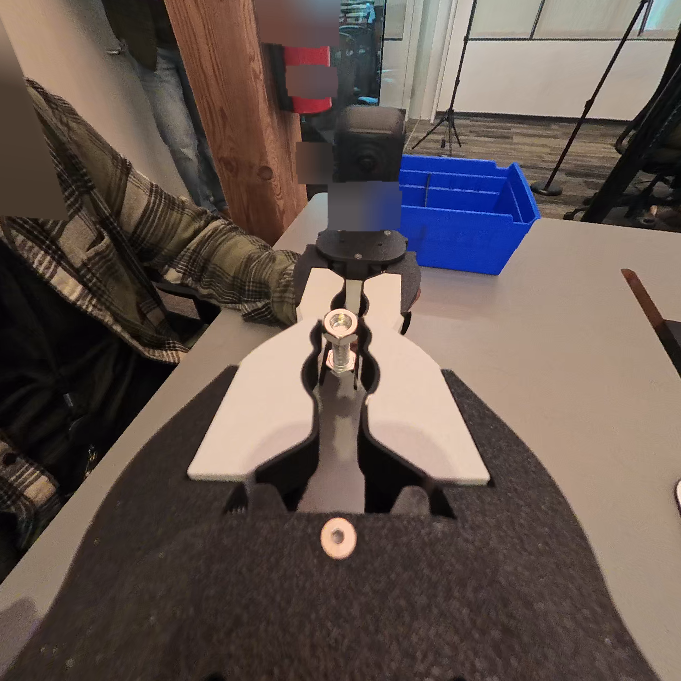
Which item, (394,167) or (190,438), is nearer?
(190,438)

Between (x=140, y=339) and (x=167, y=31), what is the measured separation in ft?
5.869

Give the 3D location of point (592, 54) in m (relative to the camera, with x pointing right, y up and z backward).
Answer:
(2.878, 3.258, -3.258)

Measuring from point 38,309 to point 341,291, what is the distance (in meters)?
0.311

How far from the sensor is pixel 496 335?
381 millimetres

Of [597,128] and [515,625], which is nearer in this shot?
[515,625]

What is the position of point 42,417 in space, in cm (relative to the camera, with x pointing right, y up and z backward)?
(-30.9, -8.0, -29.6)

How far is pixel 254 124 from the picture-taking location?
2.038ft

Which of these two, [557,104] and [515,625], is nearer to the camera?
[515,625]

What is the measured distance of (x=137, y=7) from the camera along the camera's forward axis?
123.2cm

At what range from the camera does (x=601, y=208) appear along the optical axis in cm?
100.6

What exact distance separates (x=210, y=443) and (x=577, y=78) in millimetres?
5416

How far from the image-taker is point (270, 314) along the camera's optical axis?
370 mm

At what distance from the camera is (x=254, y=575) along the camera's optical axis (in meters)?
0.045

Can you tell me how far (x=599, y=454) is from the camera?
0.916 ft

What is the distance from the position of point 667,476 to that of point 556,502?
344 mm

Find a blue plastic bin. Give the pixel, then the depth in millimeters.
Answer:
[460, 228], 406 millimeters

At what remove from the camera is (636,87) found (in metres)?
3.335
